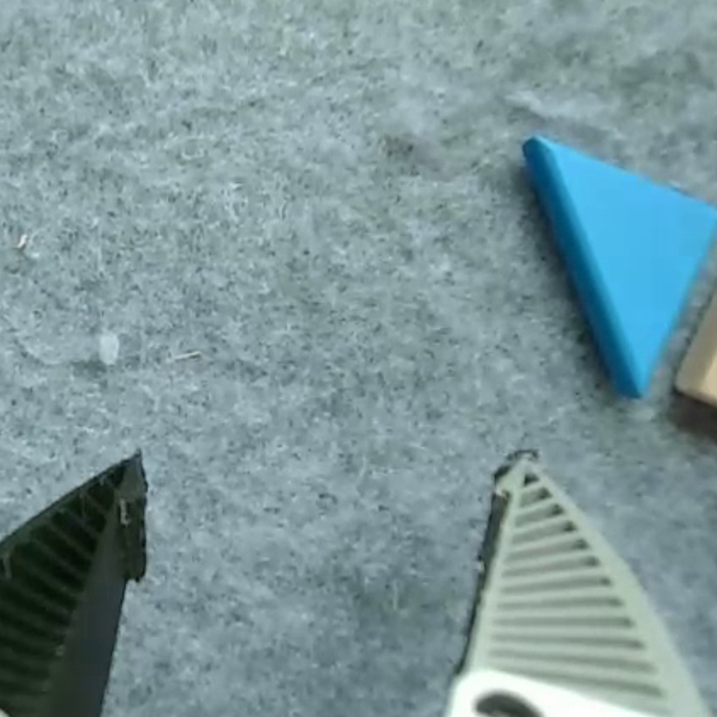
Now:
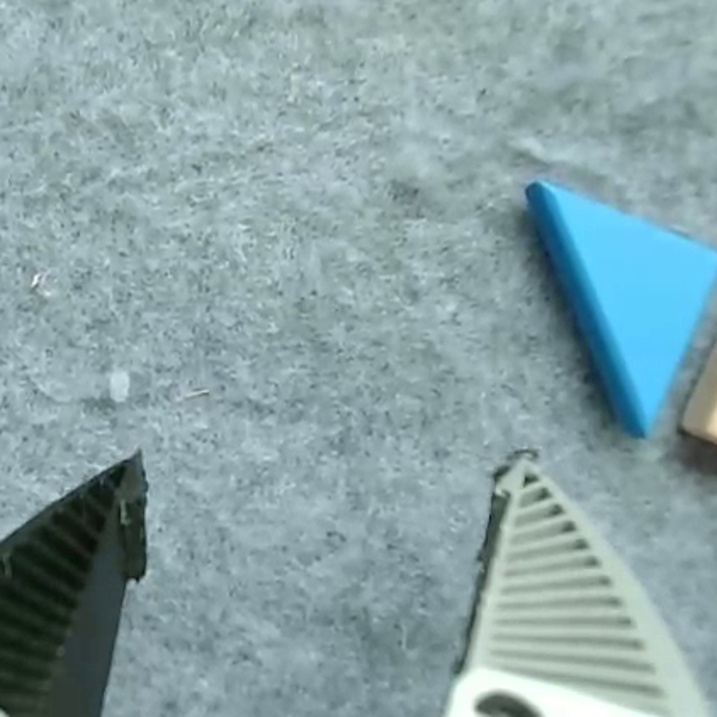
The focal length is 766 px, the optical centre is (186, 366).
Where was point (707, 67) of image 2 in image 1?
[710, 18]
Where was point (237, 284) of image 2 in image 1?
[228, 244]
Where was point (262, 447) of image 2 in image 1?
[254, 409]
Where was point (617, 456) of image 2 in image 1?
[611, 416]
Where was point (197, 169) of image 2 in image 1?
[188, 125]
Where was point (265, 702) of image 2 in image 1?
[257, 662]
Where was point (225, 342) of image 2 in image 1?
[216, 303]
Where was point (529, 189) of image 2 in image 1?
[526, 145]
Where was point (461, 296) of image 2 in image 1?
[455, 255]
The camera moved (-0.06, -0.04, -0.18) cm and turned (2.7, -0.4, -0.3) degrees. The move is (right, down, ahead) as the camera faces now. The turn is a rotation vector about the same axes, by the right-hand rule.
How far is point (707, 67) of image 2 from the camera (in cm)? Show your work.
In image 1: (710, 18)
Lens distortion: small
Corrected for the turn = (710, 18) rotated by (-2.7, 0.4, 0.3) degrees = (709, 62)
Disparity in y = 62 - 67 = -5 px, too small to triangulate
Estimated depth ≈ 13.7 cm
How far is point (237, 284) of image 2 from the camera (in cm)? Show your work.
In image 1: (228, 244)
Lens distortion: small
Corrected for the turn = (228, 244) rotated by (-2.7, 0.4, 0.3) degrees = (234, 281)
Disparity in x = 234 - 237 = -3 px, too small to triangulate
Estimated depth ≈ 14.5 cm
